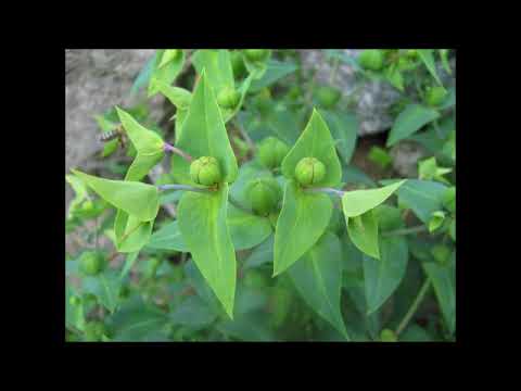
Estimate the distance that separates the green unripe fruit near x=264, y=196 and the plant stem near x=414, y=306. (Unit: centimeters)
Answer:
11.9 cm.
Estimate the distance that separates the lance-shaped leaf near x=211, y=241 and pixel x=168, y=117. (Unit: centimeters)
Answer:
24.0 cm.
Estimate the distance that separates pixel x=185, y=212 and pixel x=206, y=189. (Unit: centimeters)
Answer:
1.1 cm.
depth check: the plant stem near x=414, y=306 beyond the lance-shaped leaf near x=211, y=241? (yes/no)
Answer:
Yes.
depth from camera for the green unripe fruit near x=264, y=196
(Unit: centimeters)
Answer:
27.6 cm.
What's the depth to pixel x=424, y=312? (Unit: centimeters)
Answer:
42.4 cm.
